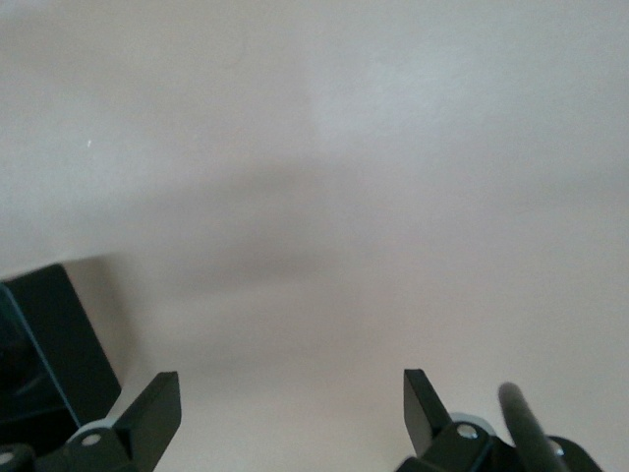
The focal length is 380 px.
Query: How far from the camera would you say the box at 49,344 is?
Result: Its depth is about 0.450 m.
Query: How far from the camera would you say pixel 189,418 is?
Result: Its depth is about 0.591 m.
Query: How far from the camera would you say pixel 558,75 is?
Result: Its depth is about 0.441 m.
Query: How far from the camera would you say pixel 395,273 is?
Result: Its depth is about 0.514 m.
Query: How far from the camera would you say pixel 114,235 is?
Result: Its depth is about 0.516 m.
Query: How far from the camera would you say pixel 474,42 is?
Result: Its depth is about 0.435 m.
